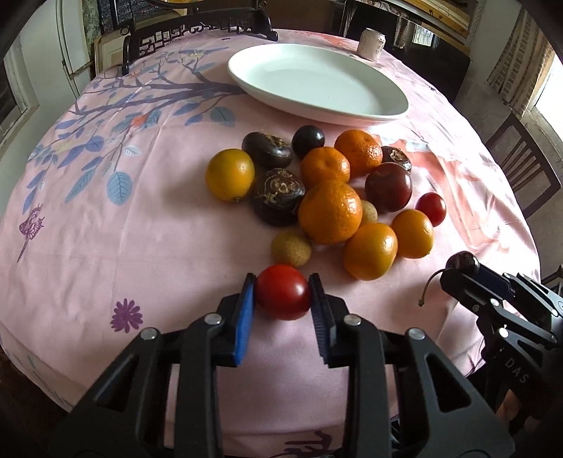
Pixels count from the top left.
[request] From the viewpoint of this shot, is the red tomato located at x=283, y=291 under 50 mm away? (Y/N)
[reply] N
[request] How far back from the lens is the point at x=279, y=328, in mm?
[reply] I'd estimate 114 mm.
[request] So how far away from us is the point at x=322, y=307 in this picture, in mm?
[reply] The point at x=322, y=307 sits about 89 mm away.
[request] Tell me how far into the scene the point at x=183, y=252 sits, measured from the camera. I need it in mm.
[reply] The point at x=183, y=252 sits about 133 mm away.
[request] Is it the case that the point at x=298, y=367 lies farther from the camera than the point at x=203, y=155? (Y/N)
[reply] N
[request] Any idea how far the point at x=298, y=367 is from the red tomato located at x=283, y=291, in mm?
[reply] 47 mm
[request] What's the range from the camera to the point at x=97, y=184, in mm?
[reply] I'd say 149 mm.
